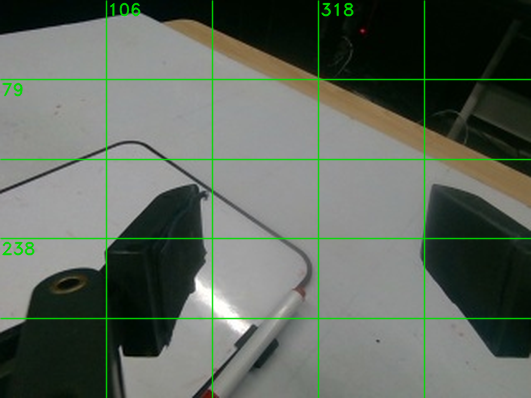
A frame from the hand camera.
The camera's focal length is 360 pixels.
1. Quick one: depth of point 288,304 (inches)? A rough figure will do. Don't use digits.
eight inches
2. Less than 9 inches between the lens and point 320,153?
nope
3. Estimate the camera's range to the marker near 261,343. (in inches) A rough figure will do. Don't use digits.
eight inches
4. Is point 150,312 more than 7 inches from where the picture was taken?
nope
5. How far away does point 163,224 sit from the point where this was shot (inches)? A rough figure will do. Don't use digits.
three inches
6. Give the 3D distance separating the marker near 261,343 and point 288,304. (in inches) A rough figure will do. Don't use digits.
one inch
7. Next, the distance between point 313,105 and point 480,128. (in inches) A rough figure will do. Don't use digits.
fifty-five inches
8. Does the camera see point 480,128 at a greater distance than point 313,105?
yep
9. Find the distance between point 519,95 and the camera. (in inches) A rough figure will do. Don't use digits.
fifty-three inches
